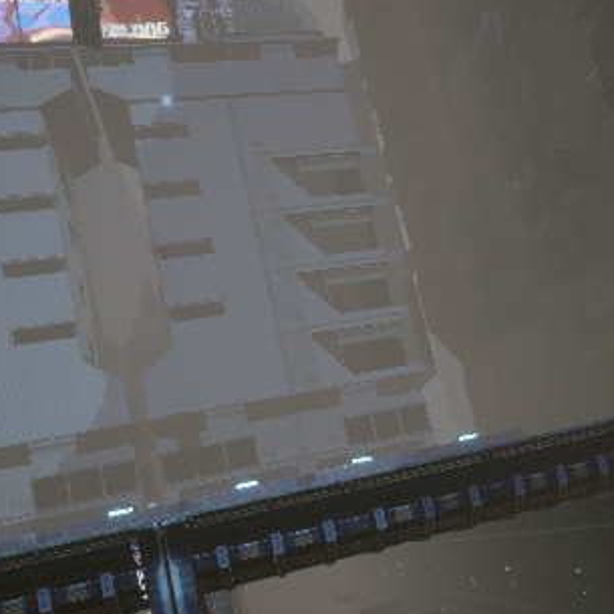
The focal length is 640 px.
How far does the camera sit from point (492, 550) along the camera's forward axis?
2781cm

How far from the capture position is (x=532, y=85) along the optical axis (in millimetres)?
42245

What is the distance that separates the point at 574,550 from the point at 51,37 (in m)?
66.9

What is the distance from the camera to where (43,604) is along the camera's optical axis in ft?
48.4

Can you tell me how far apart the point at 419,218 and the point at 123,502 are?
3943cm

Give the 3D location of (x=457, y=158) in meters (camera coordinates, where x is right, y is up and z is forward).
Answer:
(15.02, 14.09, 64.16)

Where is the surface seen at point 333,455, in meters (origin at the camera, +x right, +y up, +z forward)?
(2.47, -13.39, 56.39)

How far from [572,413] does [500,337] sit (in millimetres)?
10389

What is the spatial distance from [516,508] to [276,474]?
40855 millimetres

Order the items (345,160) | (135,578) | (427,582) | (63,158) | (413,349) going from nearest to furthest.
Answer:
(135,578) → (427,582) → (413,349) → (345,160) → (63,158)

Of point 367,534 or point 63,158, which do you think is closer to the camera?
point 367,534

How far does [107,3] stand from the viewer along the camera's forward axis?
234 ft

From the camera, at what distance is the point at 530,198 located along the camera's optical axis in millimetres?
44210

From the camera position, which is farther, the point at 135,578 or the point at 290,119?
the point at 290,119

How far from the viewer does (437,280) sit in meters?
64.5

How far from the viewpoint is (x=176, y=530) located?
1555 centimetres

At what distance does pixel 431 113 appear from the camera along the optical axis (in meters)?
69.4

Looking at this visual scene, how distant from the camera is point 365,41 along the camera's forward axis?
76072 millimetres

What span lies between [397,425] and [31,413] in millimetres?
30644

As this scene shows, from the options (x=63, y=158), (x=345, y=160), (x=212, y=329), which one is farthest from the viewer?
(x=63, y=158)

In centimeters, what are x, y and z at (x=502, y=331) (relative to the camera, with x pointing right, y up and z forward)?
(1651, -208, 5264)

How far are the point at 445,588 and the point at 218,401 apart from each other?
90.5 feet

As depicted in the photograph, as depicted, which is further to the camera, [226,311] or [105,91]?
[105,91]
